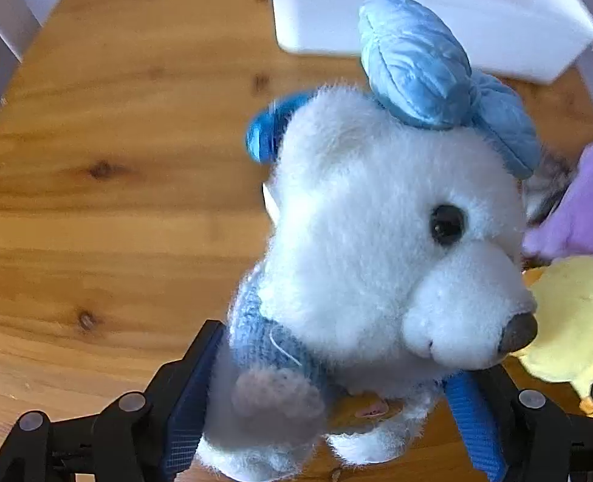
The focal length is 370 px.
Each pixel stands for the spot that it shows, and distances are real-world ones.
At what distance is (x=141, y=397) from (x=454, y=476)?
0.206 m

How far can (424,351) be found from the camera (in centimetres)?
7.9

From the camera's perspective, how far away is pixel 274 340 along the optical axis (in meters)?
0.086

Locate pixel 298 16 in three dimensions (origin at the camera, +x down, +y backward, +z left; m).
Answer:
(-0.171, -0.248, 0.001)

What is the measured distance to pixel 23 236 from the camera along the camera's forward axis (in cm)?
22.8

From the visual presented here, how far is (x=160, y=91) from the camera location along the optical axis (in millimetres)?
271

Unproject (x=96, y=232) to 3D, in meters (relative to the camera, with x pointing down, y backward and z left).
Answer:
(-0.005, -0.232, 0.138)

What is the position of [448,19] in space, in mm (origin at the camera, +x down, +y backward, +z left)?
(-179, -246, -120)

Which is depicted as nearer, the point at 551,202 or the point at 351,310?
the point at 351,310

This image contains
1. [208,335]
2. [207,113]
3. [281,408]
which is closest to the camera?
[281,408]

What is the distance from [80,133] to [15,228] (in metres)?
0.092

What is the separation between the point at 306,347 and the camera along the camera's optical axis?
0.085 metres

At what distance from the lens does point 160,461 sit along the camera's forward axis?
6.4cm

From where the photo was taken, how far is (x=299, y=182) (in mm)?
84

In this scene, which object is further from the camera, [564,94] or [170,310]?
[564,94]

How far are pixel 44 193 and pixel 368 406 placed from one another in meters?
0.274

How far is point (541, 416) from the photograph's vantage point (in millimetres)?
64

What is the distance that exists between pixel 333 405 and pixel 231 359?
0.028m

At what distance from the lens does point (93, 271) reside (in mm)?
223

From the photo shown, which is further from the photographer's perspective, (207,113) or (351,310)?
(207,113)

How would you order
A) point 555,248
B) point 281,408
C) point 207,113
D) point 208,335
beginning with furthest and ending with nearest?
point 207,113, point 555,248, point 208,335, point 281,408

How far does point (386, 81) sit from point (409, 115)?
10 millimetres

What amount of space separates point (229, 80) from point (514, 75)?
0.889 feet
